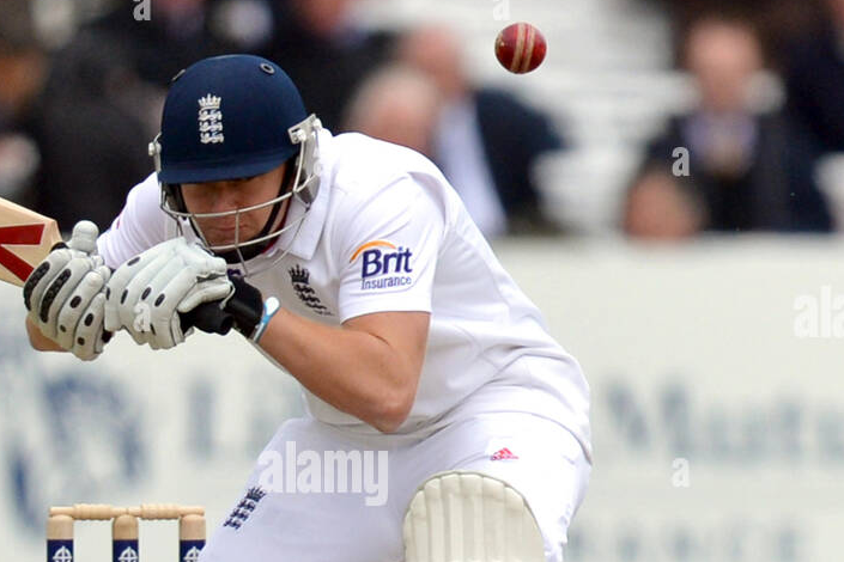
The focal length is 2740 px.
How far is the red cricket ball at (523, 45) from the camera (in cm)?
537.9
